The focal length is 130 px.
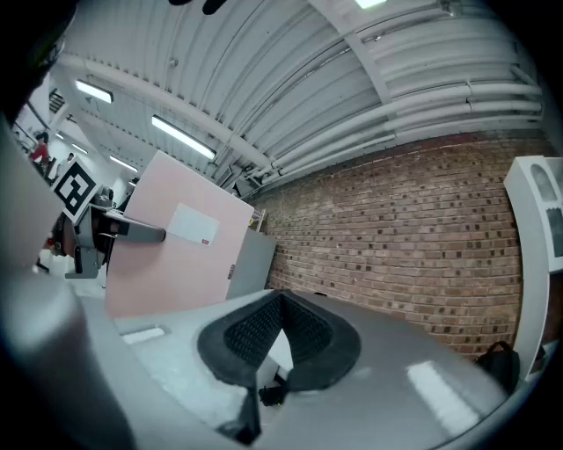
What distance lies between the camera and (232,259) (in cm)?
28.5

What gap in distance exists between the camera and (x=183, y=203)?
0.667 ft

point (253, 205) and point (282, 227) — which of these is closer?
point (282, 227)

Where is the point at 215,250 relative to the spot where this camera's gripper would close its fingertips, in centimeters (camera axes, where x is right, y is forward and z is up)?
(-13.2, 14.7, -0.1)

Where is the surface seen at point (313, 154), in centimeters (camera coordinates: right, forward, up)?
(38.1, 149.3, 85.5)

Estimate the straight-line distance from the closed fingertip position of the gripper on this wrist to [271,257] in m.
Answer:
1.55

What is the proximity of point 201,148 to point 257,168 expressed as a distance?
99.3 centimetres

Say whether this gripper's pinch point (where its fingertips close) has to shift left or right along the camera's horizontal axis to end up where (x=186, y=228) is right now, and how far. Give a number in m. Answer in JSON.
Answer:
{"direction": "left", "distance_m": 0.166}

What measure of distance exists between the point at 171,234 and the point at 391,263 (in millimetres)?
1184

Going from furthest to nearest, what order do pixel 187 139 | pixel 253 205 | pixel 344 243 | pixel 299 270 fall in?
pixel 253 205
pixel 187 139
pixel 299 270
pixel 344 243

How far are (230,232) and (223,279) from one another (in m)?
0.11

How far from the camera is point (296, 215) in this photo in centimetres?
171.7

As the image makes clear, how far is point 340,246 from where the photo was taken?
113.6cm

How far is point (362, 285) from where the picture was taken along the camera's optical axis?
874 mm

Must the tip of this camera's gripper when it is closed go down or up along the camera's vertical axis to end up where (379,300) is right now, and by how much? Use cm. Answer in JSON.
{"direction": "down", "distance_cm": 49.1}

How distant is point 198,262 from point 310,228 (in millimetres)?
1331

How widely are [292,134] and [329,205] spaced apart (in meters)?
1.17

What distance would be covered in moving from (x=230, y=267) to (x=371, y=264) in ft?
3.39

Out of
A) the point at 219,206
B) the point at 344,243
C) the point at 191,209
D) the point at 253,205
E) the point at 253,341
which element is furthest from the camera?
the point at 253,205

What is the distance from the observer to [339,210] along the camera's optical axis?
4.215ft

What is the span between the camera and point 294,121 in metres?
1.50

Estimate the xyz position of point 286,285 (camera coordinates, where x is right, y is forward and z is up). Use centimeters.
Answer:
(4.2, 138.9, -67.9)

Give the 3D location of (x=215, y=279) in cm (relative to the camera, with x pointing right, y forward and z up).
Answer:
(-14.4, 25.7, -12.1)

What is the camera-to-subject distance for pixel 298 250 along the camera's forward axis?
1.47m

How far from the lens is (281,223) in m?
1.88

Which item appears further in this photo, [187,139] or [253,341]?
[187,139]

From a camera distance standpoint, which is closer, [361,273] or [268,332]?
[268,332]
